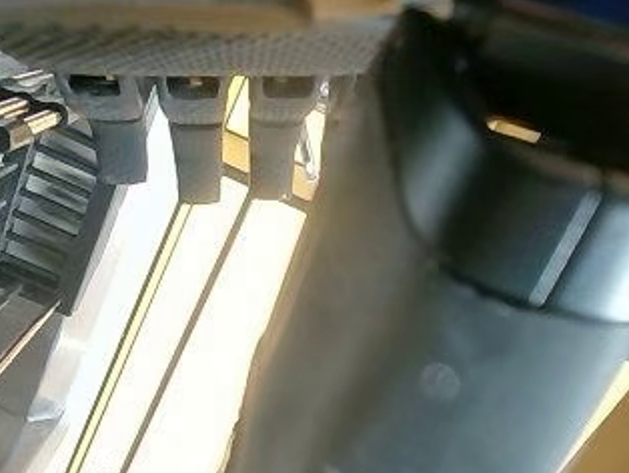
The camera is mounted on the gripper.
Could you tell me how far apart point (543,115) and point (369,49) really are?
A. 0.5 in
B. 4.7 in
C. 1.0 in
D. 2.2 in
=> C
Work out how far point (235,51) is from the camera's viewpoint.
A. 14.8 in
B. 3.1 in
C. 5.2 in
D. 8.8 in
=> B
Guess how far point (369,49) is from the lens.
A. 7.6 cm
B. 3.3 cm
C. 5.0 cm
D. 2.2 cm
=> A
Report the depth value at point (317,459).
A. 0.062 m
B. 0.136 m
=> A
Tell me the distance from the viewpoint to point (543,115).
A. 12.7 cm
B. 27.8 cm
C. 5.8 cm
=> C
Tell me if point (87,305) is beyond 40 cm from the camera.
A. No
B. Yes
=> B
